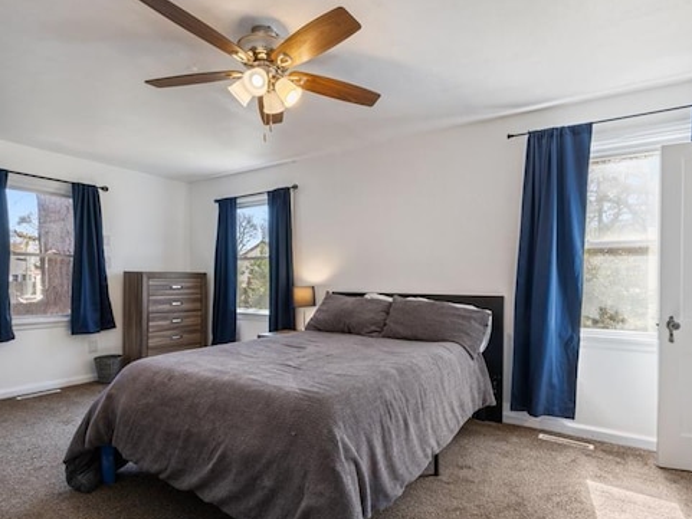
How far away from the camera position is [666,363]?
2422mm

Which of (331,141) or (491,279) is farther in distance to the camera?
(331,141)

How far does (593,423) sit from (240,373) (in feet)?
8.45

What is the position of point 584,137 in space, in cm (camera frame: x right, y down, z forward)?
(175, -89, 288)

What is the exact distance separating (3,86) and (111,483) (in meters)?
2.75

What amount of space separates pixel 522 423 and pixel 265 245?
137 inches

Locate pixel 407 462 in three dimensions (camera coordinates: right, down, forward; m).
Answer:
(0.29, 0.93, 1.81)

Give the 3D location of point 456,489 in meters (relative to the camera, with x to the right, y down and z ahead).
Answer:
(0.61, 1.27, 2.16)

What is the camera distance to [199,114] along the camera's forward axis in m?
3.37

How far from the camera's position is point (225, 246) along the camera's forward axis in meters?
5.22

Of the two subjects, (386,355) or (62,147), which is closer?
(386,355)

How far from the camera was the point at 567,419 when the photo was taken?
2867mm

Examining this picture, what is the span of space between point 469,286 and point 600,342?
1.05 m

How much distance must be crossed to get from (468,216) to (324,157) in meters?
1.80

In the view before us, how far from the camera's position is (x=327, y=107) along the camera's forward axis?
323 cm

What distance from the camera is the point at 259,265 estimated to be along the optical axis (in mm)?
5172

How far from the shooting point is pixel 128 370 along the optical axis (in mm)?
2211

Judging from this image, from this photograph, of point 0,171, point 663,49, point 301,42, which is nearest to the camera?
point 301,42

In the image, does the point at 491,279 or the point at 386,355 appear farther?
the point at 491,279

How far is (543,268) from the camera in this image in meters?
2.92

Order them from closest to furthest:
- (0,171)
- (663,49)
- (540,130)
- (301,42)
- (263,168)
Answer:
(301,42) < (663,49) < (540,130) < (0,171) < (263,168)

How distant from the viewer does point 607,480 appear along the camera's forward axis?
2.23 metres

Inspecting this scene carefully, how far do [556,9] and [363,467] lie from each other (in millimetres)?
2284
